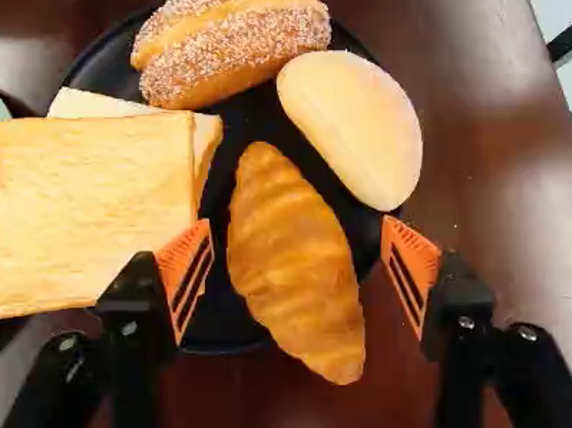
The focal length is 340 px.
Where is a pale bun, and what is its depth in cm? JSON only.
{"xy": [354, 126], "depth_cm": 19.5}
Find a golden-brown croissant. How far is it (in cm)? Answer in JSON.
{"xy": [294, 265], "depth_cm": 17.2}
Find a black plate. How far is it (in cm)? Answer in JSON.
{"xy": [235, 337], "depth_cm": 20.5}
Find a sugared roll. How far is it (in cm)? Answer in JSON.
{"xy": [232, 37], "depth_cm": 20.7}
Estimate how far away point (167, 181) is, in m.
0.198
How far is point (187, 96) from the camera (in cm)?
22.4
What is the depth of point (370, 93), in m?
0.195
